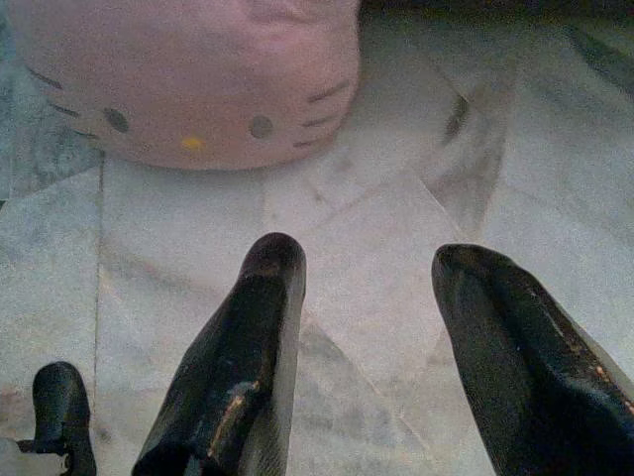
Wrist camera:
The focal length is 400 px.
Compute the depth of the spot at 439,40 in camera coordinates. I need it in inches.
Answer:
about 30.6 inches
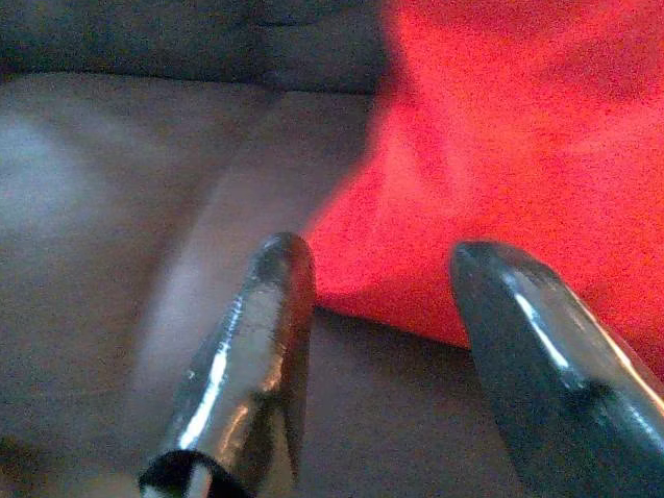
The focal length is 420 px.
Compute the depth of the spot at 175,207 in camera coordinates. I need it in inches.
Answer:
about 18.5 inches
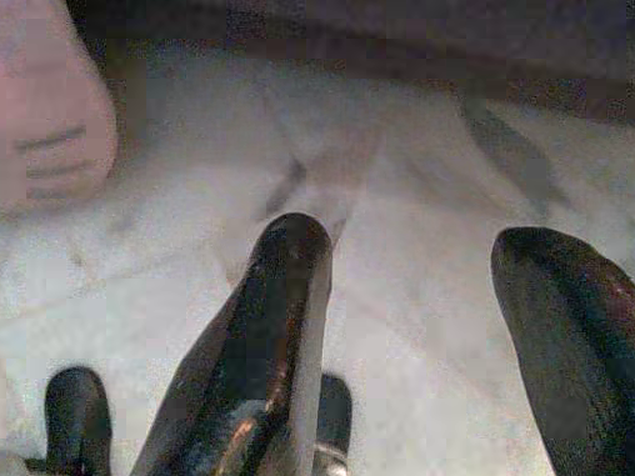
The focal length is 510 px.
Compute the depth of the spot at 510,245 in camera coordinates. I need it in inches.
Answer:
about 3.8 inches
